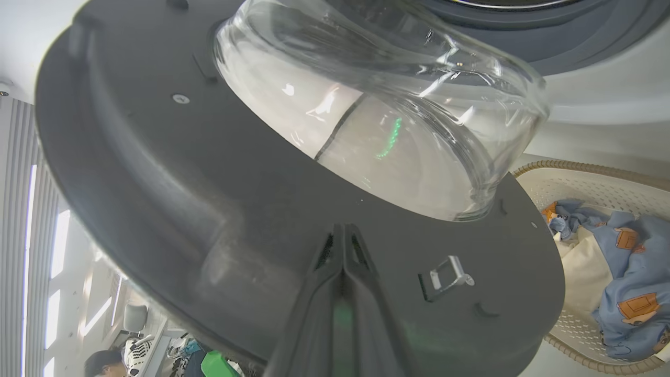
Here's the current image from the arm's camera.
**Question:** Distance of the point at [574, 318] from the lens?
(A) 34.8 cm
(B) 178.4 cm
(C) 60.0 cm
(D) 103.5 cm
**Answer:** (A)

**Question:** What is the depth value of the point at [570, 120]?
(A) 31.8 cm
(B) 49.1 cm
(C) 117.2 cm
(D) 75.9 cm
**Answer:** (A)

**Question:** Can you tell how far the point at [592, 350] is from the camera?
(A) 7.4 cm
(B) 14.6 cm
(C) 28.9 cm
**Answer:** (C)

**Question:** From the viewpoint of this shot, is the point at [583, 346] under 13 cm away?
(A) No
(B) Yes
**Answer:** (A)

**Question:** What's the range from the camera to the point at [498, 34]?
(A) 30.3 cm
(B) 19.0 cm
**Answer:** (A)

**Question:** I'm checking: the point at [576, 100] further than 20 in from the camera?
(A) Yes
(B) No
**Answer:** (B)

